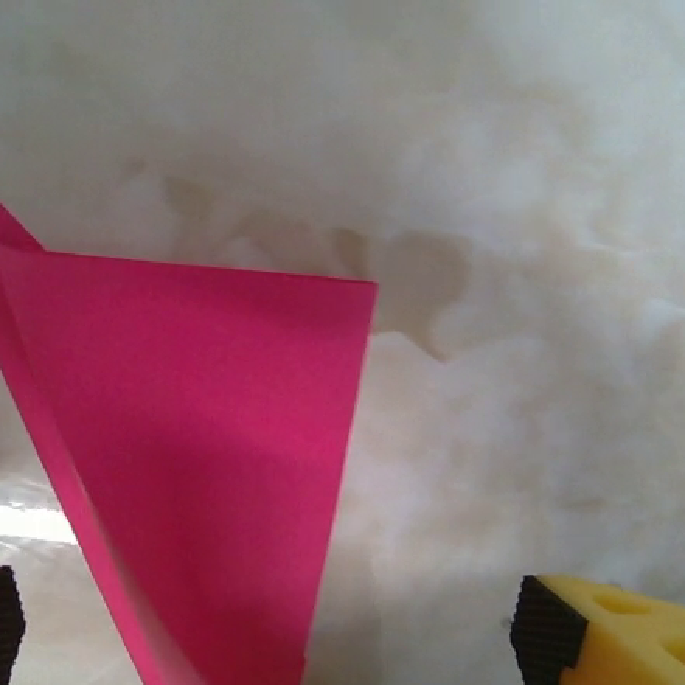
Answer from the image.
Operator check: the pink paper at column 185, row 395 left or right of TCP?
Easy: left.
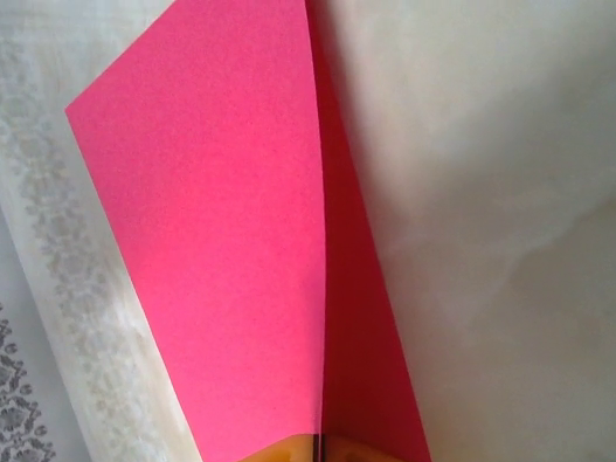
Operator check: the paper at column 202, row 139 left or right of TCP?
Easy: left.
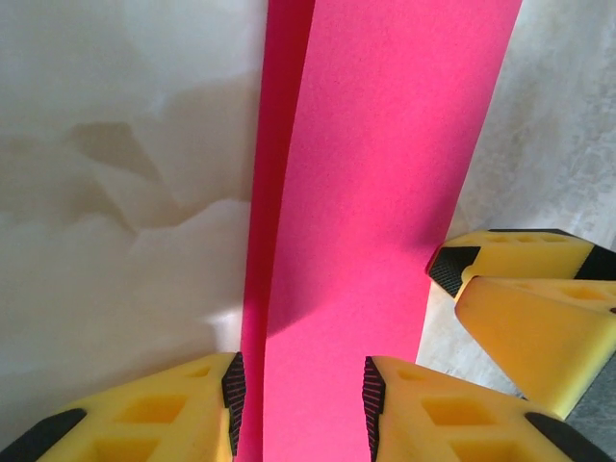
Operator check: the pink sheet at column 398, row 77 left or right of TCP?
Easy: right.
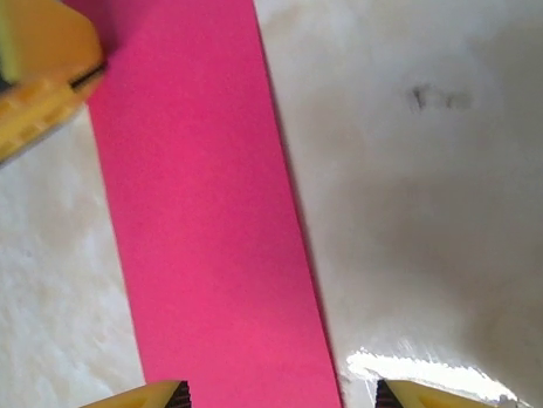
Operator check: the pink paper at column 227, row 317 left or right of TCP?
Easy: left.
